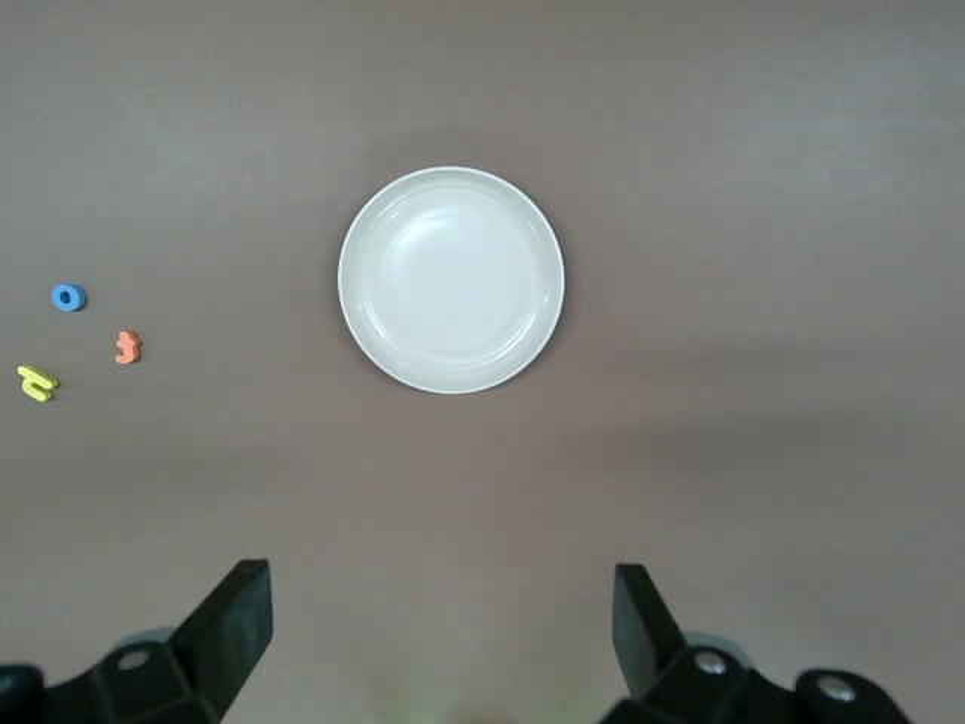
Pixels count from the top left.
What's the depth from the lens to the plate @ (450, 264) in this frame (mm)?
I'd estimate 528 millimetres.
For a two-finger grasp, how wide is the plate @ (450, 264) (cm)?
Around 19.8 centimetres, I'd say.
